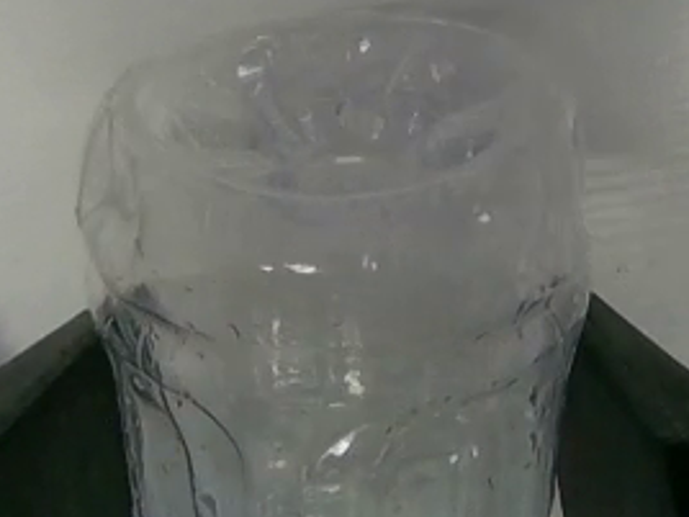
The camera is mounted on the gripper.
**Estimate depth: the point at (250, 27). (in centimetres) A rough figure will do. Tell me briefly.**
17 cm or so.

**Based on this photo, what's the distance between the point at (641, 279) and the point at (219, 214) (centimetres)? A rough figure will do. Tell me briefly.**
Looks like 8 cm.

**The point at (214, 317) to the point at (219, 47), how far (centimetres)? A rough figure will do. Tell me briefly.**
Around 6 cm, point to point.

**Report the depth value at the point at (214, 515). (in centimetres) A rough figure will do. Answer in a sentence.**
It's 14 cm away.

